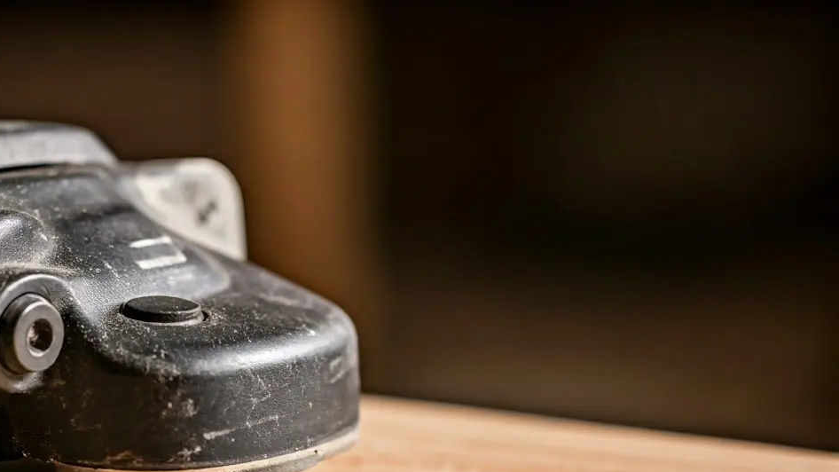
Give the 3D distance separating the tool head near column 37, row 327 and point column 75, row 413. Tell me briefly. Estimated: 1.5 centimetres.
How far is the recessed button from where the picture was taken? Tell me briefly. I'd estimate 32.2 centimetres.
Distance from the screw head near column 28, row 334 to the recessed button near column 162, row 309? Tell me briefly. Roughly 2.3 centimetres.
please estimate depth for the screw head near column 28, row 334
Tell me briefly. It's about 31.0 centimetres away.
More than 57 centimetres between the camera and point column 63, row 293? True or false? False
